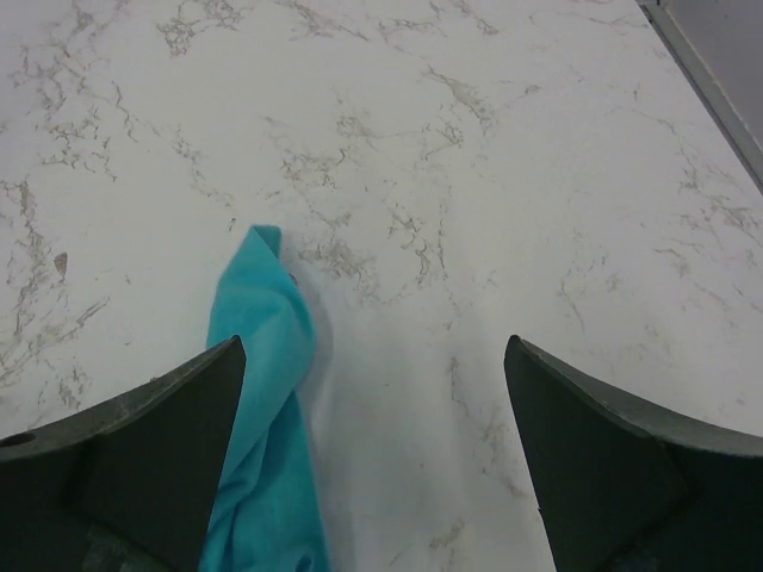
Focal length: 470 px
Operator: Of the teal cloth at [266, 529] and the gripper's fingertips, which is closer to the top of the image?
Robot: the gripper's fingertips
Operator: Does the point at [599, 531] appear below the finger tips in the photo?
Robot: yes
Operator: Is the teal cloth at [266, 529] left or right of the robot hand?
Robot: left
